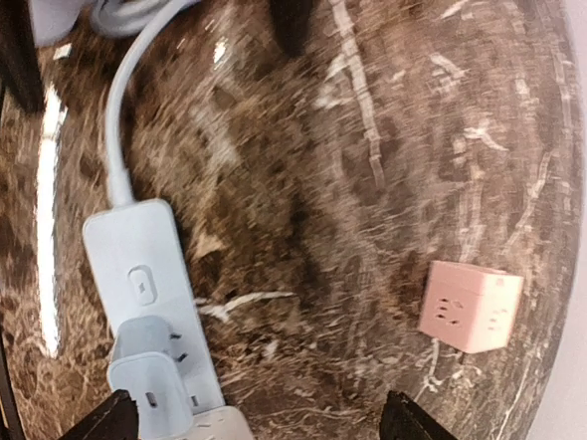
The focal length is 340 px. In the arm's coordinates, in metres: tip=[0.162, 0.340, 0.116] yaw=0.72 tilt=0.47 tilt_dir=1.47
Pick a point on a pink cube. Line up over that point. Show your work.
Pink cube: pixel (470, 304)
Where the gripper would land: (196, 308)
Error right in the image ≈ 0.176 m
Error up in the image ≈ -0.010 m
Image right, in the arm's axes = (cos(yaw), sin(yaw)) = (cos(0.72), sin(0.72)) = (0.752, 0.659)
Image up, in the arm's axes = (-sin(yaw), cos(yaw)) = (-0.659, 0.752)
Move = error right × image right + error up × image up = 0.176 × (0.752, 0.659) + (-0.010) × (-0.659, 0.752) = (0.139, 0.108) m
Target = tip + move = (0.162, 0.340) + (0.139, 0.108) = (0.301, 0.448) m
Length of the move = √(0.139² + 0.108²) = 0.176 m
Already lined up (within 0.02 m)? 0.176 ≥ 0.02, so no
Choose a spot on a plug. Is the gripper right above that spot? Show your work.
Plug: pixel (151, 397)
Where the gripper would land: (196, 308)
Error right in the image ≈ -0.032 m
Error up in the image ≈ -0.013 m
Image right, in the arm's axes = (cos(yaw), sin(yaw)) = (cos(0.72), sin(0.72)) = (0.752, 0.659)
Image up, in the arm's axes = (-sin(yaw), cos(yaw)) = (-0.659, 0.752)
Move = error right × image right + error up × image up = -0.032 × (0.752, 0.659) + (-0.013) × (-0.659, 0.752) = (-0.015, -0.031) m
Target = tip + move = (0.162, 0.340) + (-0.015, -0.031) = (0.147, 0.309) m
Length of the move = √((-0.015)² + (-0.031)²) = 0.034 m
Lined up (within 0.02 m)? 0.034 ≥ 0.02, so no
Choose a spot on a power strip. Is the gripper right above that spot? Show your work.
Power strip: pixel (138, 249)
Where the gripper would land: (196, 308)
Error right in the image ≈ -0.030 m
Error up in the image ≈ 0.040 m
Image right, in the arm's axes = (cos(yaw), sin(yaw)) = (cos(0.72), sin(0.72)) = (0.752, 0.659)
Image up, in the arm's axes = (-sin(yaw), cos(yaw)) = (-0.659, 0.752)
Move = error right × image right + error up × image up = -0.030 × (0.752, 0.659) + 0.040 × (-0.659, 0.752) = (-0.049, 0.010) m
Target = tip + move = (0.162, 0.340) + (-0.049, 0.010) = (0.113, 0.350) m
Length of the move = √((-0.049)² + 0.010²) = 0.050 m
Lined up (within 0.02 m)? 0.050 ≥ 0.02, so no
